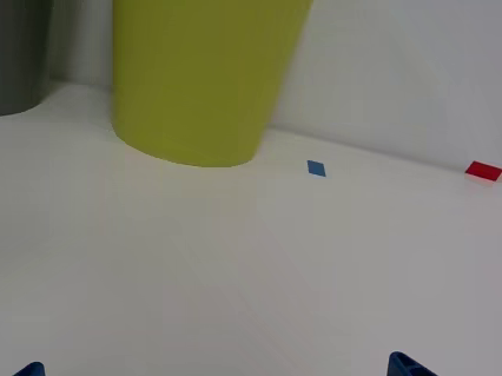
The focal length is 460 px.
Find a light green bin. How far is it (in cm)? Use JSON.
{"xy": [213, 13], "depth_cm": 36.2}
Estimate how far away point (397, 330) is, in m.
0.297
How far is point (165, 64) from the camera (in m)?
0.391
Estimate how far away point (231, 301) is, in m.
0.287
